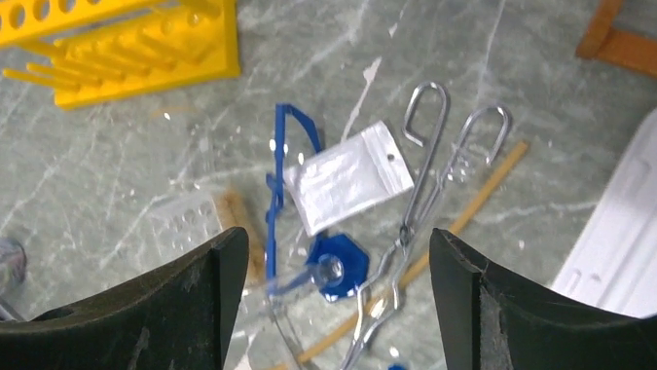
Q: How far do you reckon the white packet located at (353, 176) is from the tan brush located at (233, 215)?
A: 11.4 centimeters.
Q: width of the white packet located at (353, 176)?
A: 5.8 centimeters.
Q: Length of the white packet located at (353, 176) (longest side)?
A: 9.7 centimeters.
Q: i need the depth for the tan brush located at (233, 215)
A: 37.2 centimeters.
